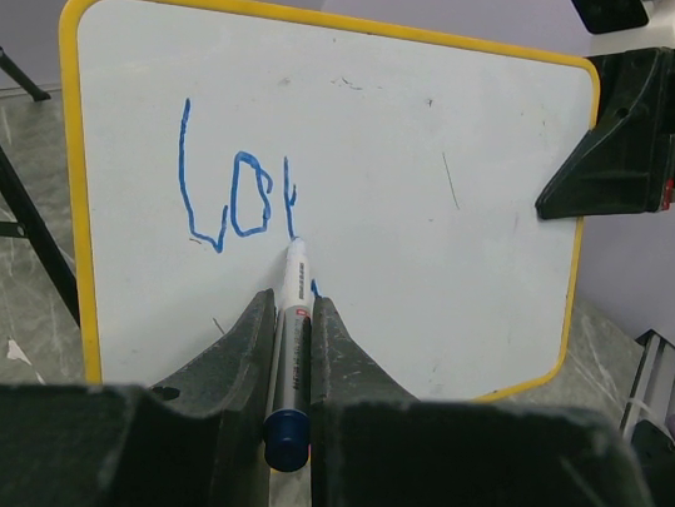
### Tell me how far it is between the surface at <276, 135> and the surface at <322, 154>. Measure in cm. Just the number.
2.3

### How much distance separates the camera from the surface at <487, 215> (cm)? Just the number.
27.1

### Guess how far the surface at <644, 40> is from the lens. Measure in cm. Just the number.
32.2

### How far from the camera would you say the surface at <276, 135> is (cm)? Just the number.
19.6

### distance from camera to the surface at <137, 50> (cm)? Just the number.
16.2

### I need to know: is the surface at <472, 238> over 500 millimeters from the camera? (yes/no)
no

